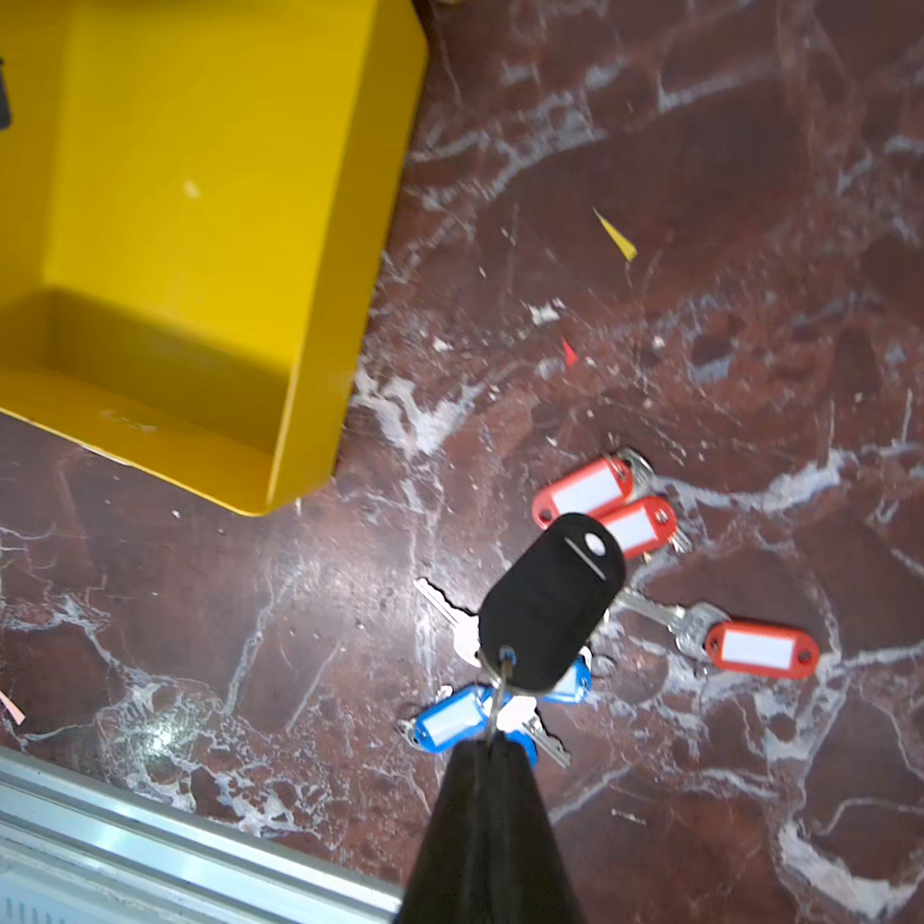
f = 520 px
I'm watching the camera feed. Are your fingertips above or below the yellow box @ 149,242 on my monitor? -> below
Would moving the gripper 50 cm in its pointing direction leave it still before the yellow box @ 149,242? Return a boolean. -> false
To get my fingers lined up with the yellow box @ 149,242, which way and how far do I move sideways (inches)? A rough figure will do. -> 7 to the left
